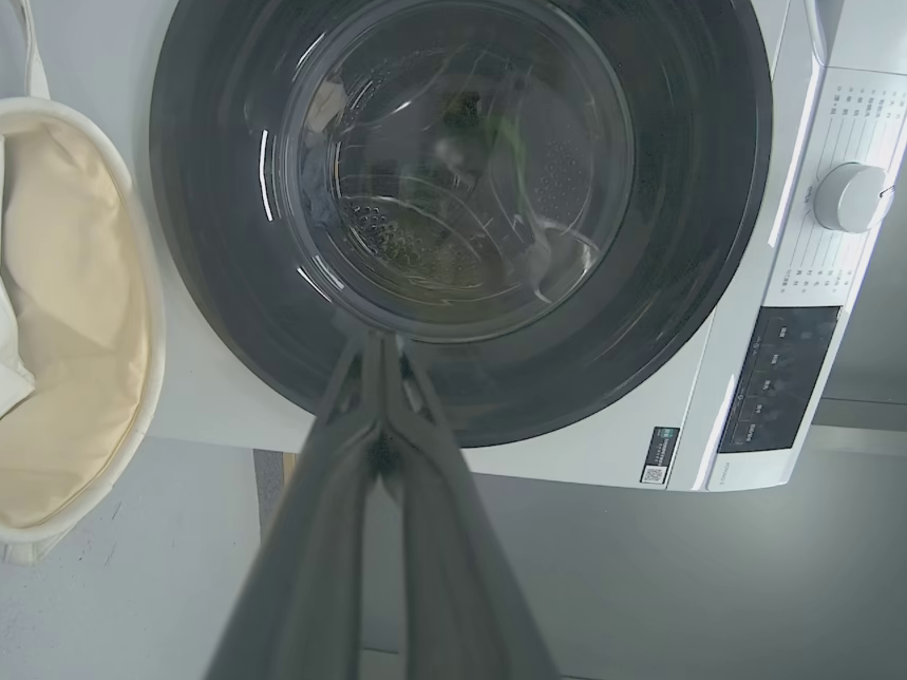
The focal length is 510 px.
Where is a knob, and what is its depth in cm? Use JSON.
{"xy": [847, 196], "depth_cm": 42.0}
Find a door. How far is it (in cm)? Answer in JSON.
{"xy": [199, 185], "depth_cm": 42.2}
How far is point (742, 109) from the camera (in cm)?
37.3
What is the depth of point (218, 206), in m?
0.435
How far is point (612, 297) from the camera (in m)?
0.432
